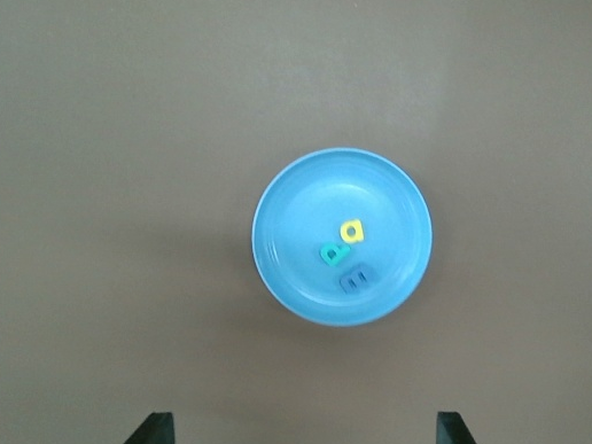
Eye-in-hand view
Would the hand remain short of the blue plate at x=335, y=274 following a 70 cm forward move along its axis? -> No
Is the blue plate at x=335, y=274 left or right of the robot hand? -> Right
